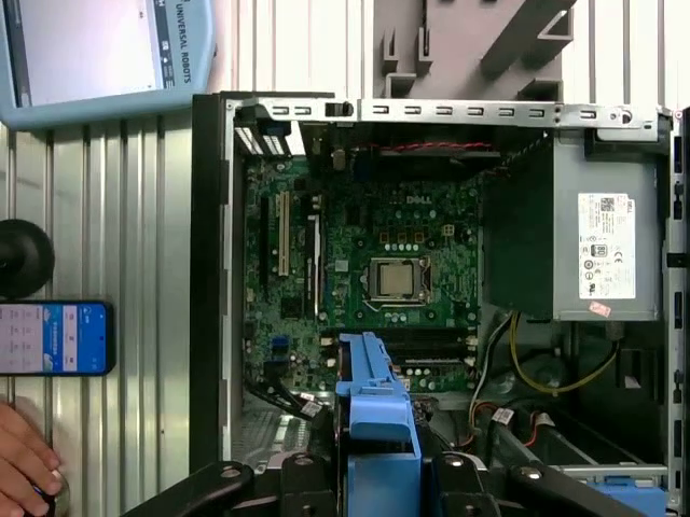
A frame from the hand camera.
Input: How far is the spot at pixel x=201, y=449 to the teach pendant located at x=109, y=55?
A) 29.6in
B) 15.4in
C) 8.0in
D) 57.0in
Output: B
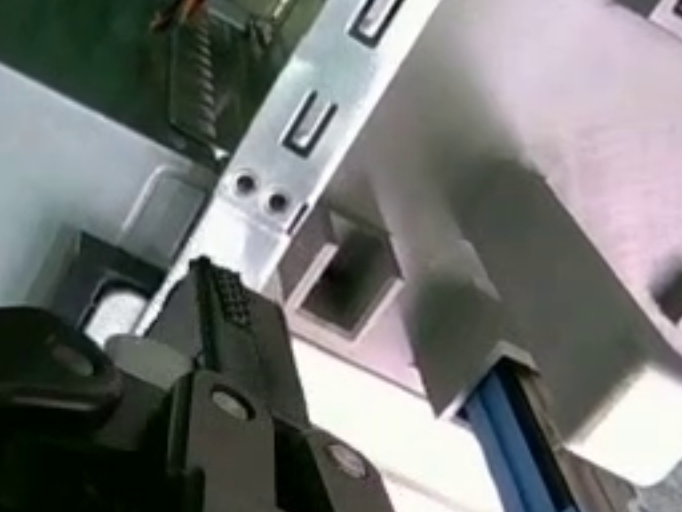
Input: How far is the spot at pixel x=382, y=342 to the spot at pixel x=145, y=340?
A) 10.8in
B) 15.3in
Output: A
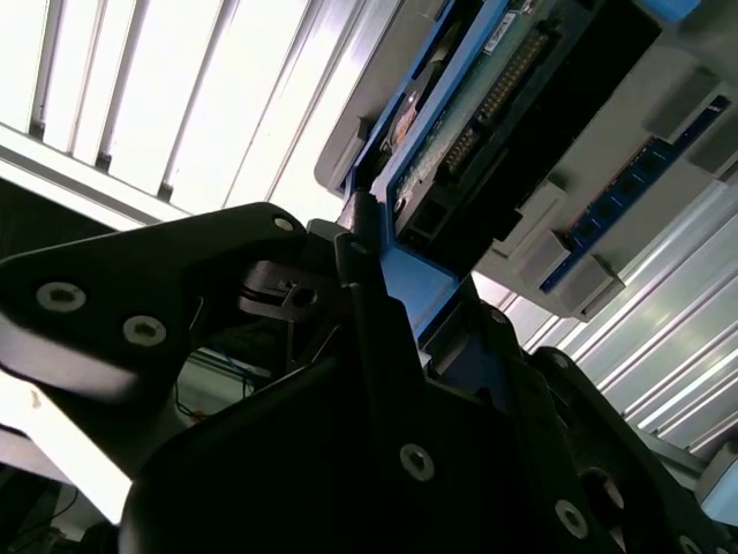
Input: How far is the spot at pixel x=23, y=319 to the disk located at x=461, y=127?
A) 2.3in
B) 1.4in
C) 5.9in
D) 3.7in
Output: D
